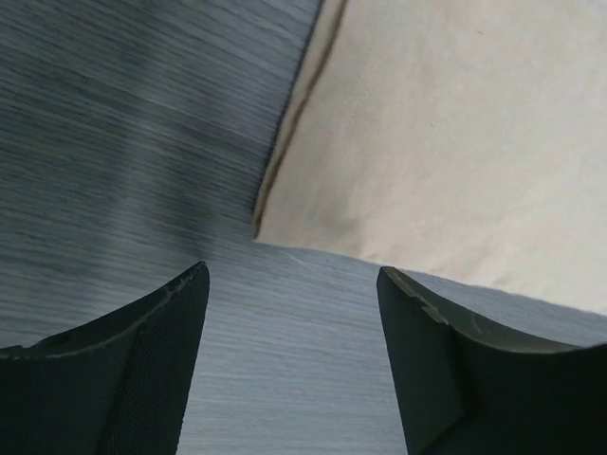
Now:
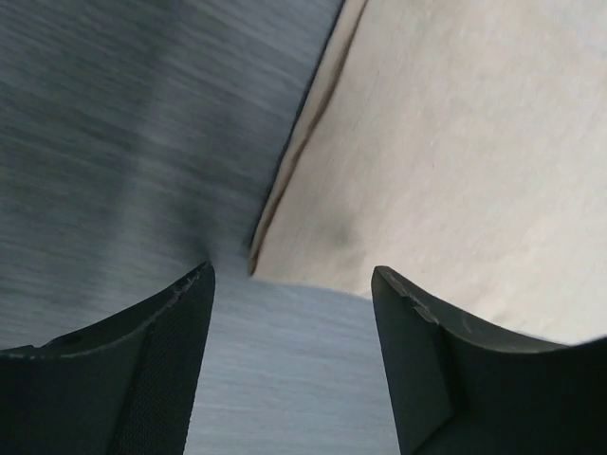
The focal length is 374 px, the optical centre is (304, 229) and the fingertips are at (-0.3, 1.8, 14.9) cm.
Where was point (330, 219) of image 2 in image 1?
[331, 181]
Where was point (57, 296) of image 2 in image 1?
[61, 264]
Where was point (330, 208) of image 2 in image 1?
[331, 169]
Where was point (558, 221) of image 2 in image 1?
[557, 181]
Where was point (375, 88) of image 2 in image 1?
[373, 44]
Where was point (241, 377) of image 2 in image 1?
[247, 345]
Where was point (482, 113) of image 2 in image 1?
[480, 69]
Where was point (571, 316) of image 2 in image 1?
[571, 278]
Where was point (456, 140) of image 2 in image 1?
[455, 98]
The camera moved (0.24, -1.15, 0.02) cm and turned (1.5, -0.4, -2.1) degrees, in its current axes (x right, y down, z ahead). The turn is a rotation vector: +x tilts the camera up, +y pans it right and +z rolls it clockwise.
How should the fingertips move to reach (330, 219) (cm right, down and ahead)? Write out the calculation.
Same point in image 1: (331, 181)
Lens distortion: small
Without the rotation = (331, 181) rotated by (-1.5, 0.4, 2.1) degrees = (335, 192)
Shift in y = 192 - 219 = -27 px
Pixels from centre = 192 - 229 = -37 px
Depth = (focal length · move down - pixels from centre · move ahead) / shift = (374 · (-1.15) - (-37) · 0.02) / (-27) = (-430.1 - (-0.74)) / (-27) = -429.36 / (-27) = 15.9 cm
Right of the camera = (x - centre x) · depth / focal length = (330 - 304) · 15.9 / 374 = 1.1 cm
Down from the camera = (y - centre y) · depth / focal length = (219 - 229) · 15.9 / 374 = -0.4 cm
From the fingertips = (right, down, depth) - fingertips = (1.1, -0.4, 15.9) - (-0.3, 1.8, 14.9) = (1.4, -2.2, 1.0) cm
Is that point where the fingertips would close? no
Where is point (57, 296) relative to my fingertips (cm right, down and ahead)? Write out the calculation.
Same point in image 1: (61, 264)
Lens distortion: small
Without the rotation = (61, 264) rotated by (-1.5, 0.4, 2.1) degrees = (63, 265)
Shift in y = 265 - 296 = -31 px
Pixels from centre = 265 - 229 = 36 px
Depth = (focal length · move down - pixels from centre · move ahead) / shift = (374 · (-1.15) - 36 · 0.02) / (-31) = (-430.1 - 0.72) / (-31) = -430.82 / (-31) = 13.9 cm
Right of the camera = (x - centre x) · depth / focal length = (57 - 304) · 13.9 / 374 = -9.2 cm
Down from the camera = (y - centre y) · depth / focal length = (296 - 229) · 13.9 / 374 = 2.5 cm
From the fingertips = (right, down, depth) - fingertips = (-9.2, 2.5, 13.9) - (-0.3, 1.8, 14.9) = (-8.9, 0.7, -1.0) cm
Is that point where the fingertips would close? no
